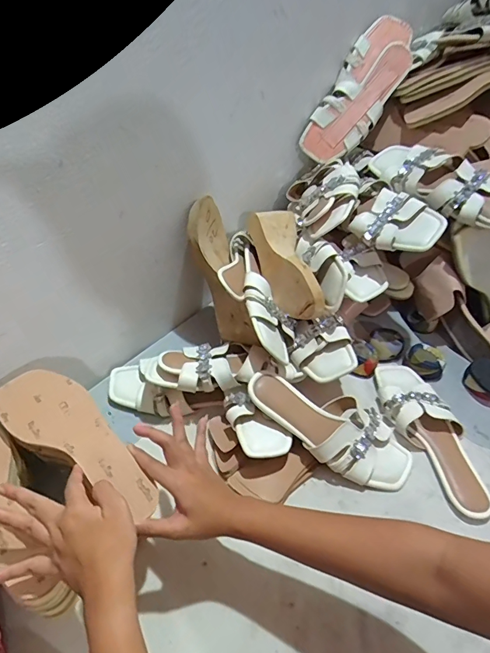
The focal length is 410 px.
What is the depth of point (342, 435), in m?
0.55
